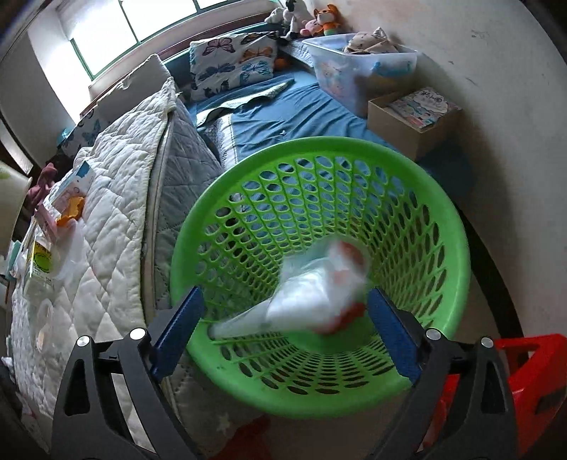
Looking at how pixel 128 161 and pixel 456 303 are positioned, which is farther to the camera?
pixel 128 161

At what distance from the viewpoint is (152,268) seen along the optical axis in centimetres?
16.5

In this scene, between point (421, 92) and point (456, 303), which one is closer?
point (456, 303)

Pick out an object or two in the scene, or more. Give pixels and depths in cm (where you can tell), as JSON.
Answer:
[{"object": "green basket", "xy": [457, 226], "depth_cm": 14.7}, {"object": "falling bag", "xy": [315, 290]}]

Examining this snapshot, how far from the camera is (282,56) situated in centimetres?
112.2

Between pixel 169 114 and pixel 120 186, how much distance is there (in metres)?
0.194

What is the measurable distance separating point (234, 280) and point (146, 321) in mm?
137

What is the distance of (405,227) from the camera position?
23.0cm

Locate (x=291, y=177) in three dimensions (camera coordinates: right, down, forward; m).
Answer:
(0.008, -0.066, 0.280)

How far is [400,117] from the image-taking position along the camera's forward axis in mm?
545

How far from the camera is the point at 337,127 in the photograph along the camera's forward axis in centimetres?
66.5

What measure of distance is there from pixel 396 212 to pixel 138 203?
296 mm

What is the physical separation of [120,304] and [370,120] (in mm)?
733

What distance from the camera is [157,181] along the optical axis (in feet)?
0.747

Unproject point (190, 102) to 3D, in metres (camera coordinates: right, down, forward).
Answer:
(-0.650, -0.859, 1.213)

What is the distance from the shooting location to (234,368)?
14.5 cm

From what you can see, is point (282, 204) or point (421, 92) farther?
point (421, 92)

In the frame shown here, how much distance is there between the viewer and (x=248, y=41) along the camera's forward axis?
3.327 ft
